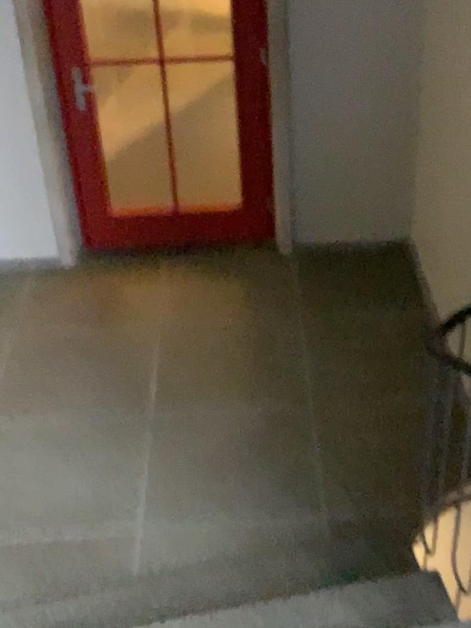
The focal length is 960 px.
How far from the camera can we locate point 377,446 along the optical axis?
13.4ft

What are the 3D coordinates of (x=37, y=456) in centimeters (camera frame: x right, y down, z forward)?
(-84, 60, 417)

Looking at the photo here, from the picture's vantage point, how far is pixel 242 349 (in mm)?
4730

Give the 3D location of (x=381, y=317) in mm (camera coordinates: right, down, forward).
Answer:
(744, 18, 4858)

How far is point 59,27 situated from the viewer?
4849 millimetres

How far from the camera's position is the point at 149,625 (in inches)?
125

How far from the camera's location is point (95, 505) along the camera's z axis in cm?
392

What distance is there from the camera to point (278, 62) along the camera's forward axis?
15.9 feet

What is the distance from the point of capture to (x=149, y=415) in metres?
4.36

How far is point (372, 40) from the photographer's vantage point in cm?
472

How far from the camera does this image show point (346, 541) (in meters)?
3.58
